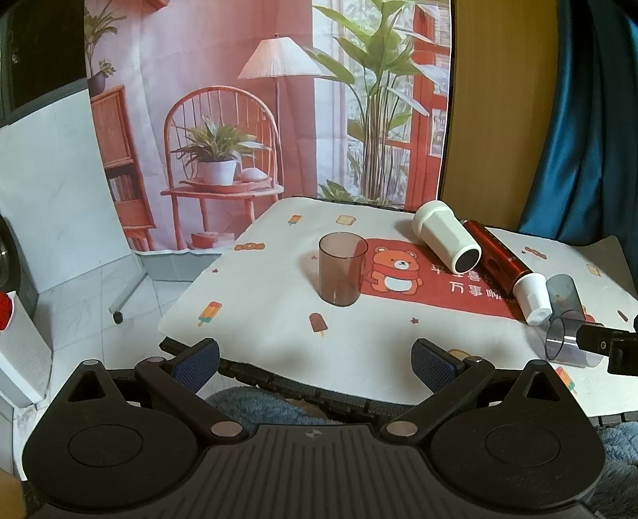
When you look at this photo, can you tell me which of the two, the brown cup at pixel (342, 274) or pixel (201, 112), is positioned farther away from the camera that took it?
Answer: Pixel (201, 112) is further away.
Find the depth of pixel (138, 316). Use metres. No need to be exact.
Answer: Maybe 1.09 m.
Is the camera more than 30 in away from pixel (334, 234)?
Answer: No.
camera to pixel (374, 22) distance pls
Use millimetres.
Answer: Roughly 576 mm from the viewpoint.
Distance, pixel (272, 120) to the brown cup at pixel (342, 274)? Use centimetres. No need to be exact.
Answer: It comes to 61 cm.
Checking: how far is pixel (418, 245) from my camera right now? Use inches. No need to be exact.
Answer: Looks like 23 in.
